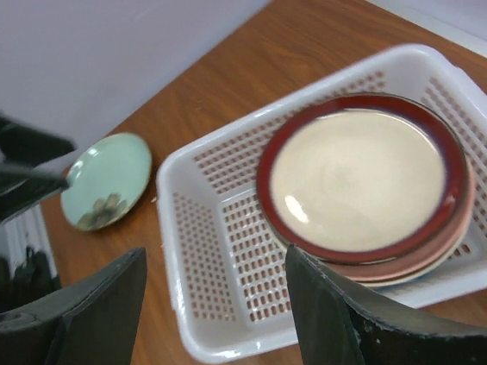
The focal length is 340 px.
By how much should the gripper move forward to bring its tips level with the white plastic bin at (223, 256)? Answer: 16.5 centimetres
